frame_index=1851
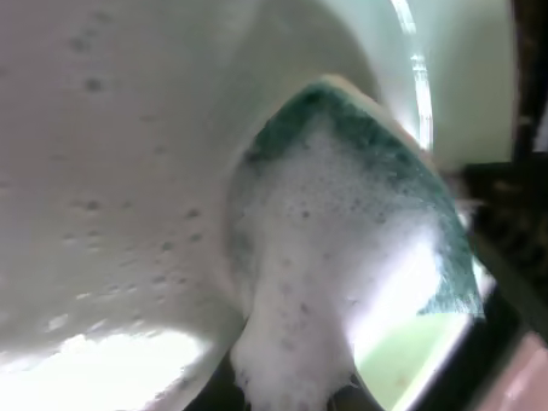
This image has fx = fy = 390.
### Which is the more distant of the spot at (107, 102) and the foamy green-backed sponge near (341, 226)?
The more distant is the foamy green-backed sponge near (341, 226).

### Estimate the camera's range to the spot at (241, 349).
I'd estimate 7.6 centimetres.

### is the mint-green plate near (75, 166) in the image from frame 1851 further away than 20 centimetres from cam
No.

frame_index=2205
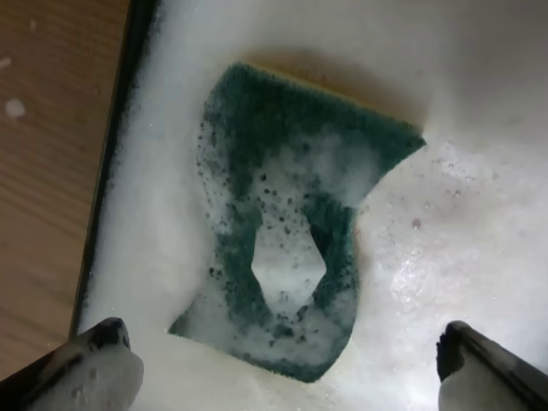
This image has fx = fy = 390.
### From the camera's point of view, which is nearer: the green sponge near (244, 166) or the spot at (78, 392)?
The spot at (78, 392) is nearer the lens.

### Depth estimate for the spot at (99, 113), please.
The camera is 17.4 centimetres from the spot at (99, 113).

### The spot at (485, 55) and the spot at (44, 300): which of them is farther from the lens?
I'd go with the spot at (44, 300).

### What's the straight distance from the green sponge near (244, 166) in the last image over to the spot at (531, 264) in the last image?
Roughly 10.3 centimetres.

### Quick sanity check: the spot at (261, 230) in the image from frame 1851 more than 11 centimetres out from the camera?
No.

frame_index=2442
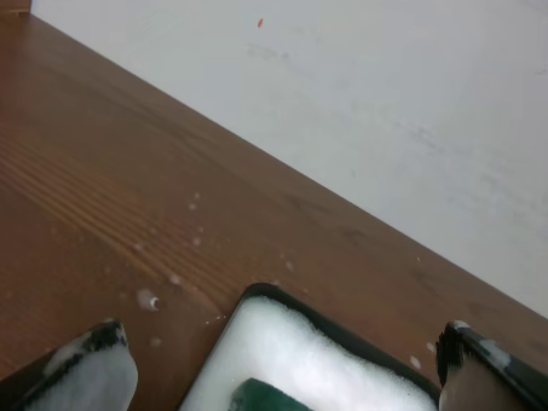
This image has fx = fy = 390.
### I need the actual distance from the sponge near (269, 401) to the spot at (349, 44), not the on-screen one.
Approximately 47.5 centimetres.

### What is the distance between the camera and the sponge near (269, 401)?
Close to 24.1 centimetres.

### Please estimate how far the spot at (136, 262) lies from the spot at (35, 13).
Around 55.3 centimetres.

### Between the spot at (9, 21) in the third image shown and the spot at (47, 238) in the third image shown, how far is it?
I get 47.0 centimetres.

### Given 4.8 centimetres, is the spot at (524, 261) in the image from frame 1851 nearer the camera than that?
No.

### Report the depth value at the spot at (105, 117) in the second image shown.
It's 17.4 centimetres away.

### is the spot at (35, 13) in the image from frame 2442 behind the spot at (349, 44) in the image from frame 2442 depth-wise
Yes.

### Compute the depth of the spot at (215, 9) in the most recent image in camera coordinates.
About 57.3 centimetres.

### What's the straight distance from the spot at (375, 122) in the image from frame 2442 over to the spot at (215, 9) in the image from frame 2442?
Around 28.8 centimetres, point to point.

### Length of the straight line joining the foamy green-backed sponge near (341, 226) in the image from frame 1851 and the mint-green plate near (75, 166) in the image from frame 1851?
~5.3 centimetres

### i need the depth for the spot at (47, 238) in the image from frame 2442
Roughly 30.9 centimetres from the viewpoint.

